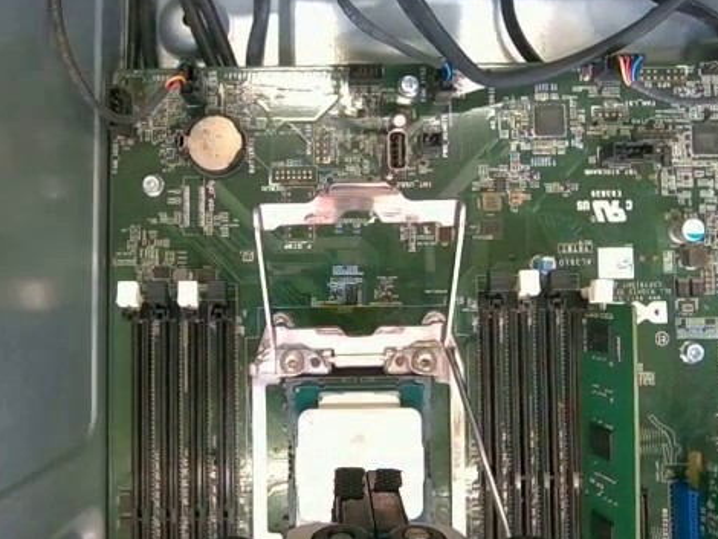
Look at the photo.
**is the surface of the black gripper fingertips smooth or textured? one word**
textured

**Give the depth of the point at x=159, y=325 relative to the camera. No need to be exact.**
212 millimetres

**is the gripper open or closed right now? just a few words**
closed, or nearly so

**quick check: the point at x=530, y=60 or the point at x=38, y=237 closer to cam?**
the point at x=38, y=237

**Camera-to-thin silver frame-shaped cpu cover @ x=361, y=209 range? No need to be exact.**
220 millimetres

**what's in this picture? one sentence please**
a black gripper is over the cpu socket of a green computer motherboard, with memory slots on both sides and cables along the top.

**which is deeper the point at x=352, y=480 or the point at x=219, y=434**
the point at x=219, y=434

